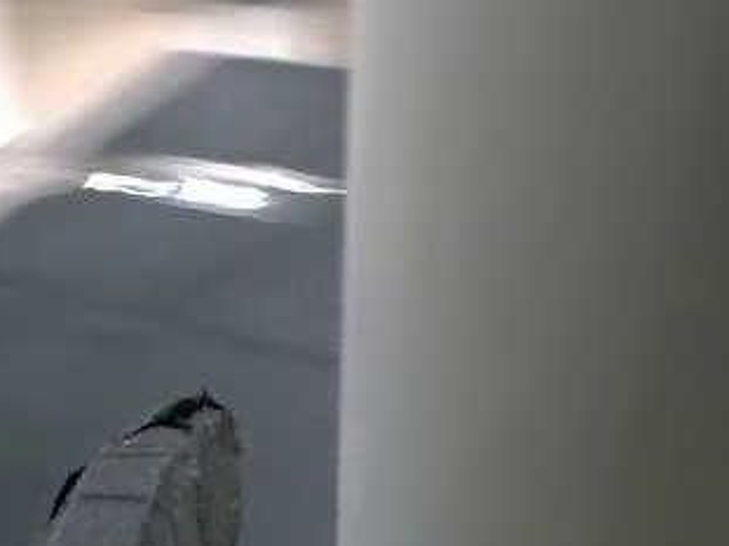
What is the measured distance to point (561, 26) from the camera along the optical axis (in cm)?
4.5

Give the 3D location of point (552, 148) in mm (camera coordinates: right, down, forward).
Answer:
(9, -6, 47)

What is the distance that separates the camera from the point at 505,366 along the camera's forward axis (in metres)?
0.051

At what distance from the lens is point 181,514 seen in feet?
0.254

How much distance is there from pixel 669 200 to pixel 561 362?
0.010m

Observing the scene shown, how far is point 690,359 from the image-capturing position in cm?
4.7

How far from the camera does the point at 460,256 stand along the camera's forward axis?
0.051m

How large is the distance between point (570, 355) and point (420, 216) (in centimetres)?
1.1

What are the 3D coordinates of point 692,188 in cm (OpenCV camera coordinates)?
(1.5, -0.4, 4.4)

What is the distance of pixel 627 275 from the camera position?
0.047m

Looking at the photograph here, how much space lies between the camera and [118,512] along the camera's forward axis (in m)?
0.074

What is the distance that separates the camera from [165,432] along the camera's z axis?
8.9cm

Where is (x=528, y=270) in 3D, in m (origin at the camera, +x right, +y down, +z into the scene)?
(0.008, 0.000, 0.049)

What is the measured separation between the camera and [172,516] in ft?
0.246
